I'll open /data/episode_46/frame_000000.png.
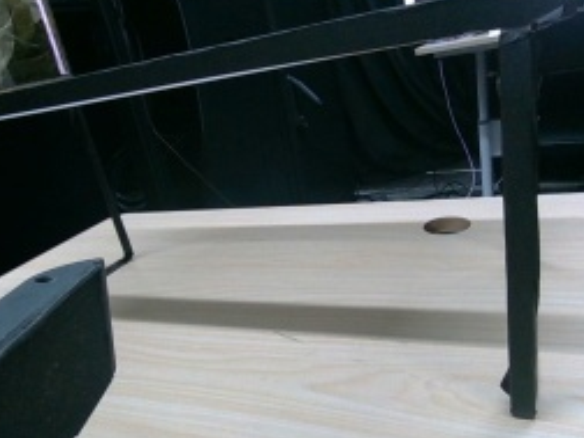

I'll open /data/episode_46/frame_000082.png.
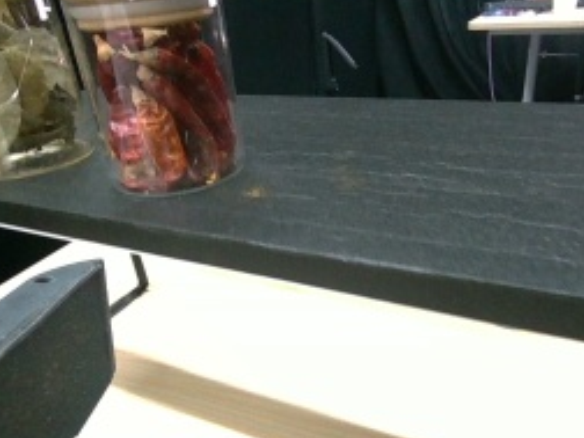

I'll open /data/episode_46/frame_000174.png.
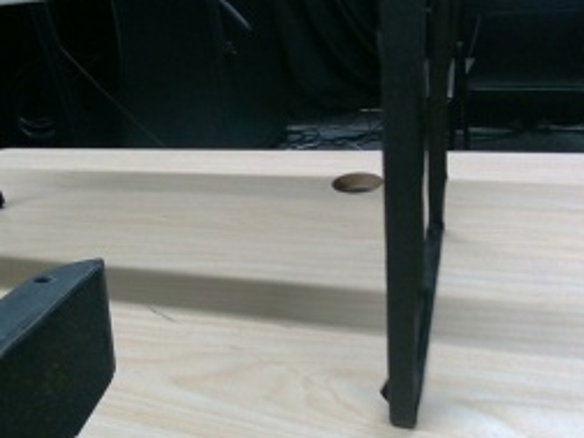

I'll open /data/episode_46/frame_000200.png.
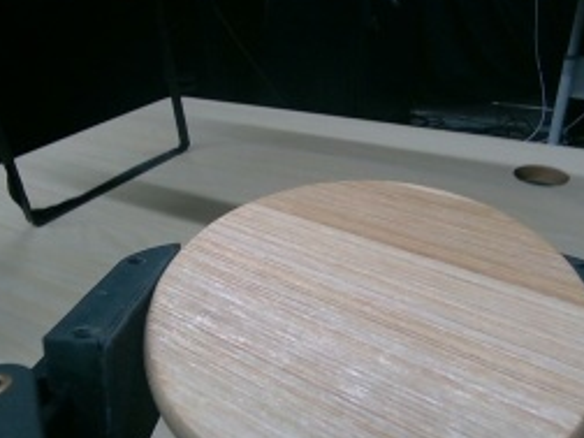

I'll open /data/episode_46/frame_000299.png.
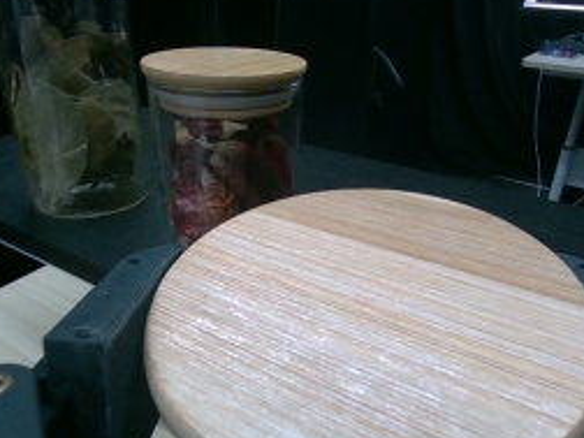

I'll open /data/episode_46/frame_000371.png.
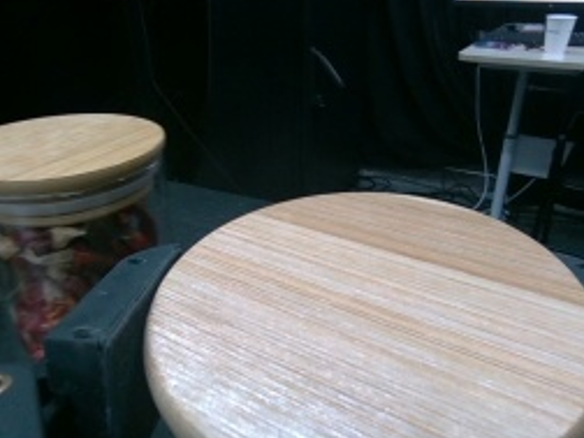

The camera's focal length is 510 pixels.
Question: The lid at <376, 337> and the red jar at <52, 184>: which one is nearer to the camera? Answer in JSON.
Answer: {"result": "lid"}

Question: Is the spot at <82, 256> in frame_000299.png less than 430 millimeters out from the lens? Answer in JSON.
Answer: {"result": true}

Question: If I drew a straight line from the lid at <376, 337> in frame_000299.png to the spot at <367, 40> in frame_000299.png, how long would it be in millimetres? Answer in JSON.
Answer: {"result_mm": 1690}

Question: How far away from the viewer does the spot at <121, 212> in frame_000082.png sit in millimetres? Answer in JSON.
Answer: {"result_mm": 215}

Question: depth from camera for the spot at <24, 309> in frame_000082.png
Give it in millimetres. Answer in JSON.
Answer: {"result_mm": 71}

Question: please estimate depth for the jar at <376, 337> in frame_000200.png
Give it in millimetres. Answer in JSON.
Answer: {"result_mm": 60}

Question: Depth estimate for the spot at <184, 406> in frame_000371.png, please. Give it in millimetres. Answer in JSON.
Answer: {"result_mm": 54}

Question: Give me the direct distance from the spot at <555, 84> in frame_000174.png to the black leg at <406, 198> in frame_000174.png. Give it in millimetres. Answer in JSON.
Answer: {"result_mm": 1521}

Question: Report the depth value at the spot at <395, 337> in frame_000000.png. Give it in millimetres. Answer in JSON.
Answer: {"result_mm": 365}

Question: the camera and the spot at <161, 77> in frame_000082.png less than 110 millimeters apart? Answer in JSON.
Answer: {"result": false}

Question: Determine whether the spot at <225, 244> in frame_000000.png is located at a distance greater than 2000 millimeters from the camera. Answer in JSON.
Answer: {"result": false}

